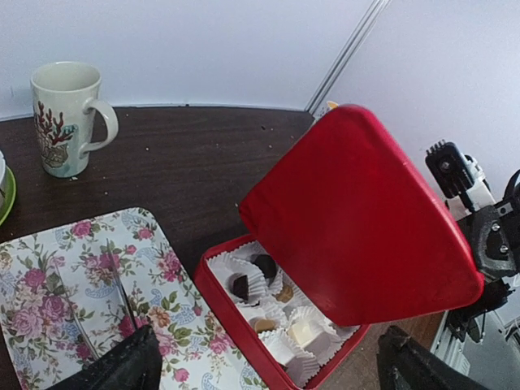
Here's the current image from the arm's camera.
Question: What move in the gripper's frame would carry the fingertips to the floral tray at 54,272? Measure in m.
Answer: left: 0.23 metres; down: 0.08 metres; forward: 0.11 metres

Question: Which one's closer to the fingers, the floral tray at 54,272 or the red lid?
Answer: the red lid

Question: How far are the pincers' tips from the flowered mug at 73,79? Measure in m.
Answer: about 0.38 metres

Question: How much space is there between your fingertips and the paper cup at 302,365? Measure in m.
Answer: about 0.23 metres

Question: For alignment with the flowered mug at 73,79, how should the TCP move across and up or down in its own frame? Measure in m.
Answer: left: 0.26 metres; up: 0.12 metres

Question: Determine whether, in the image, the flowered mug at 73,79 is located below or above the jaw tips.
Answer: above

